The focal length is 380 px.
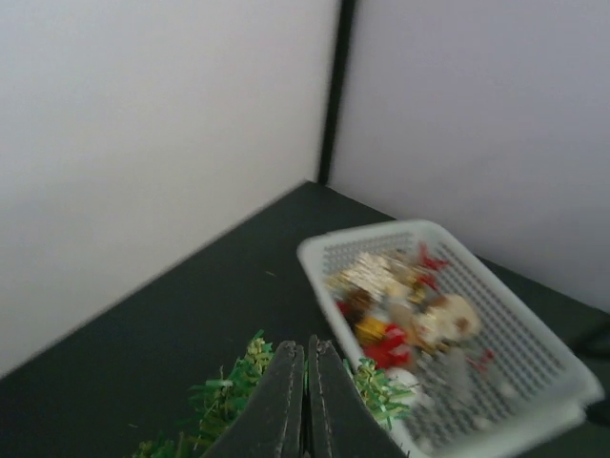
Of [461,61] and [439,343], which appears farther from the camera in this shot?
[461,61]

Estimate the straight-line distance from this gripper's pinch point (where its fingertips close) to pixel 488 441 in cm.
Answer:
37.2

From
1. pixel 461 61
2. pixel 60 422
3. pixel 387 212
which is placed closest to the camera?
pixel 60 422

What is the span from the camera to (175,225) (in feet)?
2.028

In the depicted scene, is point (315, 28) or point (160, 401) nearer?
point (160, 401)

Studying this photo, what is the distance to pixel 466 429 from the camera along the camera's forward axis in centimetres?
47.2

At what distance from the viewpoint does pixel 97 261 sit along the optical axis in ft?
1.707

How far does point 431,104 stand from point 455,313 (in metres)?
0.413

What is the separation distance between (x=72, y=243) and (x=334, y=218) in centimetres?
49.6

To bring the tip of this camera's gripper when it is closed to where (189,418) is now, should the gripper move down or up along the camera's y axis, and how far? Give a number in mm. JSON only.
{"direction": "down", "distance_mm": 195}

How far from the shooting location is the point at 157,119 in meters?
0.499

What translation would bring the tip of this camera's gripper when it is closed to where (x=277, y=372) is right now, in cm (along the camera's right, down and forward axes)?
(-0.6, -0.6, -2.3)

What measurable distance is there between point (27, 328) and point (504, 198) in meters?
0.821

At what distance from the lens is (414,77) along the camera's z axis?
737mm

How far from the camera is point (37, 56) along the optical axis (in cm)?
35.6

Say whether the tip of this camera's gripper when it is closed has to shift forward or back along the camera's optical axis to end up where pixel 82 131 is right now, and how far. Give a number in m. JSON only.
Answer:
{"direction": "forward", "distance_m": 0.327}

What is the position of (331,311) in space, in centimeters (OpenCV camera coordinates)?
(3.1, 10.1, 47.6)

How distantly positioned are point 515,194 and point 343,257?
1.258 feet

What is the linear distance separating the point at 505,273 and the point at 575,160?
24.4 cm

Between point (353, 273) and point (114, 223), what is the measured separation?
367mm

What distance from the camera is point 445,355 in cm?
53.7

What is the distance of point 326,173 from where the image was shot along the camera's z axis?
957 mm

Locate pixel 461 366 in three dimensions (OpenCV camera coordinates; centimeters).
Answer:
(22.0, 19.2, 52.8)

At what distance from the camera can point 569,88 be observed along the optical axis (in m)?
0.602

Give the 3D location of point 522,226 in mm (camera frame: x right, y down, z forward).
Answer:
(433, -10, 746)

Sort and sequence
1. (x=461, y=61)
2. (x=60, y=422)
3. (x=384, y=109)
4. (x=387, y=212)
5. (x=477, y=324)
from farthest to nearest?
1. (x=387, y=212)
2. (x=384, y=109)
3. (x=461, y=61)
4. (x=477, y=324)
5. (x=60, y=422)

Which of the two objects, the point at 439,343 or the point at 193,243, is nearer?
the point at 439,343
